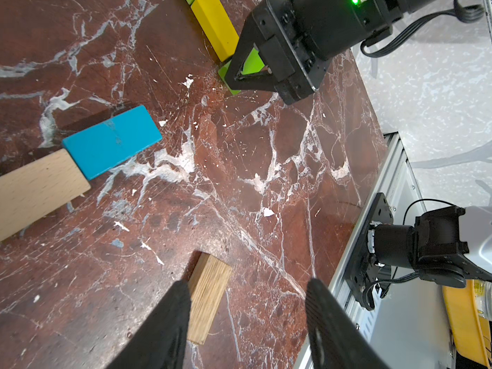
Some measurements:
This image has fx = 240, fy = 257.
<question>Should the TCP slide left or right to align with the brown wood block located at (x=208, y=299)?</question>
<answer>Left.</answer>
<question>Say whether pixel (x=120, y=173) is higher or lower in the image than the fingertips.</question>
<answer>Higher.</answer>
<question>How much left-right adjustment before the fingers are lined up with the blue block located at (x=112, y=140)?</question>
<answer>Left: 3.8 in.</answer>
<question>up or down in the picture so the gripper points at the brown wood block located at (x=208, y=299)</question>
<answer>Down.</answer>
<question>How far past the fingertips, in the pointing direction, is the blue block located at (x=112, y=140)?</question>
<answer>About 3.7 in.</answer>
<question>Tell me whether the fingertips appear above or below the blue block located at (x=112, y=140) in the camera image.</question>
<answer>Below.</answer>
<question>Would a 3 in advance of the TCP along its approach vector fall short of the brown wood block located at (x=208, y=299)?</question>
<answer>No.</answer>
